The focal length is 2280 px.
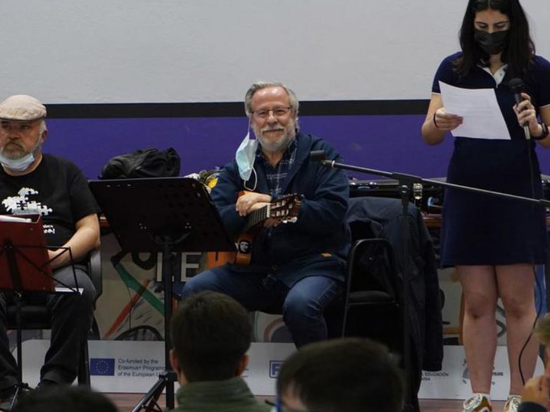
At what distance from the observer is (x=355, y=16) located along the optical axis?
1207 cm

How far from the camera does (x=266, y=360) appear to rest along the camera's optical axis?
33.5 ft

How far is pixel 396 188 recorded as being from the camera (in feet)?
34.0

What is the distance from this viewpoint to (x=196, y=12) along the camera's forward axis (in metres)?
12.4

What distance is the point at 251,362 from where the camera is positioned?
1024 centimetres

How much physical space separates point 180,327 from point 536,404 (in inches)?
31.2

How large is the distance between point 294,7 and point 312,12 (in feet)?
0.34

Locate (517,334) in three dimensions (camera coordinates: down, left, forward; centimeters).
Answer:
(48, -90, 848)

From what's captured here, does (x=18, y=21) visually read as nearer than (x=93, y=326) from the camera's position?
No

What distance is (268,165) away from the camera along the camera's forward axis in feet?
30.7

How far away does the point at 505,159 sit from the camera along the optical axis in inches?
325

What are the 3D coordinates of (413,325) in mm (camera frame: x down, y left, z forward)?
(479, -554, 9110)

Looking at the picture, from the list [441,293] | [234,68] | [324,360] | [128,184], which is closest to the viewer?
[324,360]

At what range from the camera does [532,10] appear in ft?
38.5

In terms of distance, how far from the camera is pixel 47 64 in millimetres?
12610

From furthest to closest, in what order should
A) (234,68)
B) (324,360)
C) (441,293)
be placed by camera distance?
(234,68)
(441,293)
(324,360)

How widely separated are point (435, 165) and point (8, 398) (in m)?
3.64

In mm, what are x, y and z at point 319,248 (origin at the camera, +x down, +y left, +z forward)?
(171, -179, 9199)

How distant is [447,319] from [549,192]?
2.87 feet

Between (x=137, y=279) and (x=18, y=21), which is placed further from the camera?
(x=18, y=21)

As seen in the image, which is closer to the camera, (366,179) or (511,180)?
(511,180)

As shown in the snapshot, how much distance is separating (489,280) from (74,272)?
159 cm

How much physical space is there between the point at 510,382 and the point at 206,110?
4.12 metres
